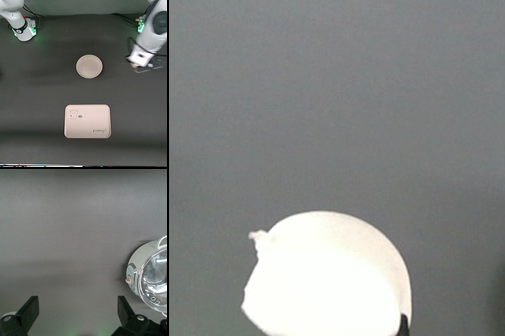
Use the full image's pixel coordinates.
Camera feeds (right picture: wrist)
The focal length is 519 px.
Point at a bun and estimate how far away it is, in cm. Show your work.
Position in the image: (326, 292)
Endpoints: (243, 312), (399, 332)
Size in the image = sqrt((399 - 243)**2 + (332 - 312)**2) = 157 px
Actual size ~ 4.4 cm
Distance from the camera = focal length * actual size / size in the image = 519 * 4.4 / 157 = 14.5 cm
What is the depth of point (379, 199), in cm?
49.0
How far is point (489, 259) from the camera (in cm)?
49.6
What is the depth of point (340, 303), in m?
0.142
